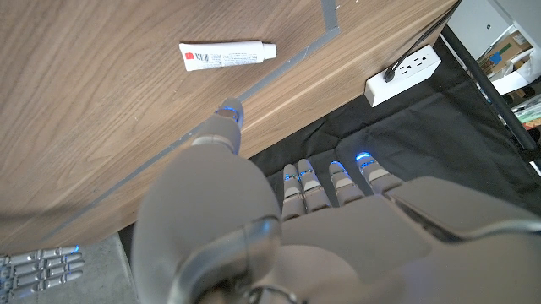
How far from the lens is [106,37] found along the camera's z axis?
0.189 m

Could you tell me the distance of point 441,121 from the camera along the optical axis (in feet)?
1.699

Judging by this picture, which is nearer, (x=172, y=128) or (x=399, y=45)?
(x=172, y=128)

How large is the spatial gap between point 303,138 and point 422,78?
1.146ft

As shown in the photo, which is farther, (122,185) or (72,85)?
(122,185)

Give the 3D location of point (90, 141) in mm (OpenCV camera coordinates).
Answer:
(-298, -30, 308)

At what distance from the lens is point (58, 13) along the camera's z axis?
6.36 inches

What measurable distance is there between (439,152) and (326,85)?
0.378 m

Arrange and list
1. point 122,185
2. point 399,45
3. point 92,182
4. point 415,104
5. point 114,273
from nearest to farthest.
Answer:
point 399,45 < point 92,182 < point 122,185 < point 415,104 < point 114,273

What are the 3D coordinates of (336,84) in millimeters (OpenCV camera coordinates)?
(151, -162, 431)

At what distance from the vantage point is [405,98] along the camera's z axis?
1.816 ft

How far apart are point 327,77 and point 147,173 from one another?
0.481 m

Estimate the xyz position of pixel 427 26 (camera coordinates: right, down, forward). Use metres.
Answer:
(0.303, -0.241, 0.364)

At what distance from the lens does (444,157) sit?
0.511 m

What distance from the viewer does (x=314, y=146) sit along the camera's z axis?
0.651 m

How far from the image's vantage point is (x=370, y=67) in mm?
419

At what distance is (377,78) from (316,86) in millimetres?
167

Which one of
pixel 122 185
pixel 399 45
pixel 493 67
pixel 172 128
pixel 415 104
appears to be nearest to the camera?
pixel 172 128

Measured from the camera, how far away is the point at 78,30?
17.6 centimetres

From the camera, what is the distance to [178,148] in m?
0.421

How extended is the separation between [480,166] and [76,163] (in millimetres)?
904

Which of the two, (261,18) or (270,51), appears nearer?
(261,18)

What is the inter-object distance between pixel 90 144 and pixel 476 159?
849 millimetres
